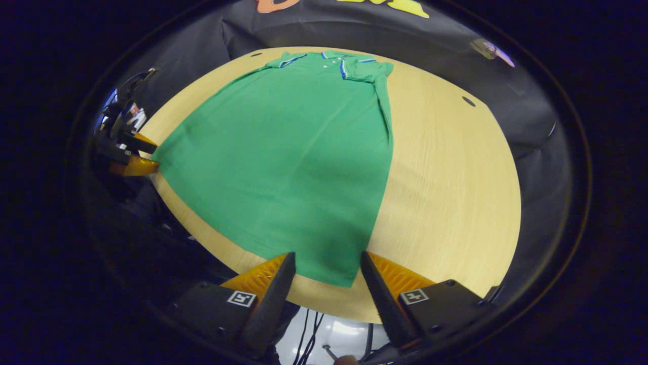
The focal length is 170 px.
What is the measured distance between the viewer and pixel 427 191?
15.9 cm

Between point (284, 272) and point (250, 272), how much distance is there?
2.7cm

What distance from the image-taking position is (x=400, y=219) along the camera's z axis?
147 mm

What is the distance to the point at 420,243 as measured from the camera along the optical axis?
135 millimetres

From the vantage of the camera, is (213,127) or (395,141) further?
(213,127)

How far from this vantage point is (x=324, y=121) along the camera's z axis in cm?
20.5

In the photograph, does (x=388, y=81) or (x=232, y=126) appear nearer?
(x=232, y=126)

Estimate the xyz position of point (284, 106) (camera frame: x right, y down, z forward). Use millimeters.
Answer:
(-63, -143, 223)

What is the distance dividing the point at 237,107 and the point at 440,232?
373 millimetres

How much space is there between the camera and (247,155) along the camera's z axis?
183 millimetres

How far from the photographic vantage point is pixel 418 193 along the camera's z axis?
158mm

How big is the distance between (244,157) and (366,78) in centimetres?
29.3

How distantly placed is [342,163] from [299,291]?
0.508ft

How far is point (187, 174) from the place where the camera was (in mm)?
175

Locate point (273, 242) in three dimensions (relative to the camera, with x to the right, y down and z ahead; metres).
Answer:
(-0.049, 0.060, 0.142)

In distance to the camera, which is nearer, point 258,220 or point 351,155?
point 258,220

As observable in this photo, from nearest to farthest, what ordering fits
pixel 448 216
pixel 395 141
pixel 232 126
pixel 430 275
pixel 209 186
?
1. pixel 430 275
2. pixel 448 216
3. pixel 209 186
4. pixel 395 141
5. pixel 232 126

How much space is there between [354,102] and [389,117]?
6.5 cm

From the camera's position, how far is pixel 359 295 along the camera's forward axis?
118mm

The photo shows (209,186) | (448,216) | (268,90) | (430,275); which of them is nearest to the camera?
(430,275)

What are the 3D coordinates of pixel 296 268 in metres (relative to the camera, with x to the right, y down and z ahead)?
(-0.026, 0.086, 0.133)

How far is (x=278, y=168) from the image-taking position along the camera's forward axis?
0.572 ft

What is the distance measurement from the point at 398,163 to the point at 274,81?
0.31 m
